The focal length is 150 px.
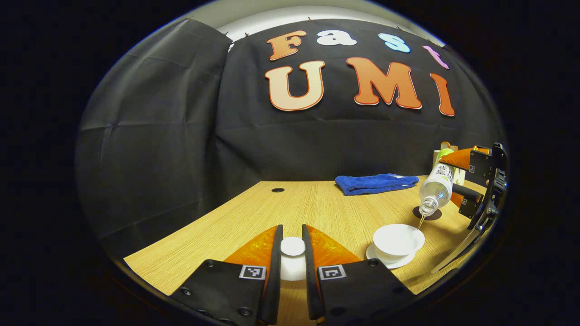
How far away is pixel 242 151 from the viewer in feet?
2.57

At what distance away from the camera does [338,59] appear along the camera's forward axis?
1.793 ft

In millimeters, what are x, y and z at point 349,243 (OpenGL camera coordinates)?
(123, -186, -242)

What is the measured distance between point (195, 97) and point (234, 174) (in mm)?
556

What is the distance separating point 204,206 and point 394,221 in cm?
77.9

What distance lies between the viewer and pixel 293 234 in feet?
0.97

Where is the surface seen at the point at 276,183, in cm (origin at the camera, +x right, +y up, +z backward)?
(-6.9, -10.9, -74.3)

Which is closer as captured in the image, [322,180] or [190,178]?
[190,178]

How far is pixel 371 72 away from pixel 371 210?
2.372 ft

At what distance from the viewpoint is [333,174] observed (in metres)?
0.69

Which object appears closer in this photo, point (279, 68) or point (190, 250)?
point (190, 250)

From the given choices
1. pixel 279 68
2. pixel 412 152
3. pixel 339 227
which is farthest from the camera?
pixel 279 68

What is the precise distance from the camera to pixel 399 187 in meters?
0.47

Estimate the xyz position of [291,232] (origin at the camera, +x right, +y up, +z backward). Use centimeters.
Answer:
(0.3, -17.9, -30.3)

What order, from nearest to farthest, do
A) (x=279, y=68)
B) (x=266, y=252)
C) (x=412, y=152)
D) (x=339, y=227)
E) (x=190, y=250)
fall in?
1. (x=266, y=252)
2. (x=190, y=250)
3. (x=339, y=227)
4. (x=412, y=152)
5. (x=279, y=68)

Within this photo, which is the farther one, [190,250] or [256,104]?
[256,104]

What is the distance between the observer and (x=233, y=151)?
0.79 metres

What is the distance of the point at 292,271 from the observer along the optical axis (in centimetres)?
7.5

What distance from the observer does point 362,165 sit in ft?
2.10

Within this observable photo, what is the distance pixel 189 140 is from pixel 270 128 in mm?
416

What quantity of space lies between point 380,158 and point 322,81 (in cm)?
51.9

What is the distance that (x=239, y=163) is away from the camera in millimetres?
808

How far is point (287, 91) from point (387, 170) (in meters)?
0.68
